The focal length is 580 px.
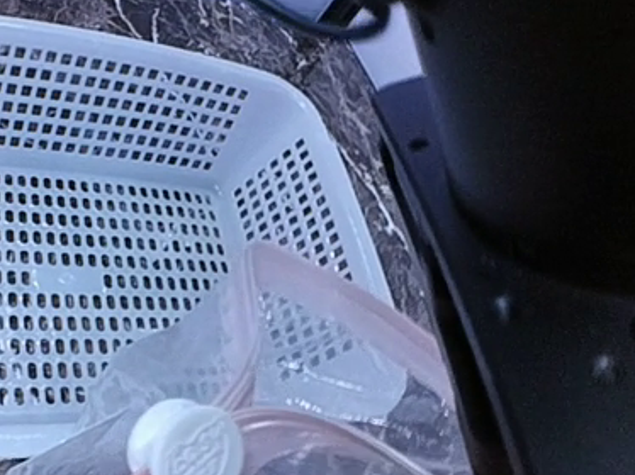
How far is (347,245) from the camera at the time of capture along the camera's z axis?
38.6cm

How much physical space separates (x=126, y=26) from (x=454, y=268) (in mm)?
559

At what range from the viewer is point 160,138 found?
418mm

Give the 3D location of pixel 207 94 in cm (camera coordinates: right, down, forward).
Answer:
(-7.6, -10.4, 40.4)

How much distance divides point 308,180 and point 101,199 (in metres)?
0.151

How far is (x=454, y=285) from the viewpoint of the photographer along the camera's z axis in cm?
6.5

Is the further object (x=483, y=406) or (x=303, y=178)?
(x=303, y=178)

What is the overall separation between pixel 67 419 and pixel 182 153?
0.220m

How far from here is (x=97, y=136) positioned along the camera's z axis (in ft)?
1.302

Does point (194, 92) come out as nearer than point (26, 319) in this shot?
No

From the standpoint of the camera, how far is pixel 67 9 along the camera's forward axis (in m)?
0.503

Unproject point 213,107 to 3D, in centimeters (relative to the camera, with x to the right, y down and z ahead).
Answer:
(-7.4, -9.5, 41.3)

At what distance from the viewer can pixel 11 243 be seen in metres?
0.341

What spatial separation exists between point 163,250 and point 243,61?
0.943 feet

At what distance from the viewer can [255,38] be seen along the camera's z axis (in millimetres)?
657

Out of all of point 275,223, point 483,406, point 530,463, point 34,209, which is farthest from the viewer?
point 275,223

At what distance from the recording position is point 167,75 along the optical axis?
38.3 cm
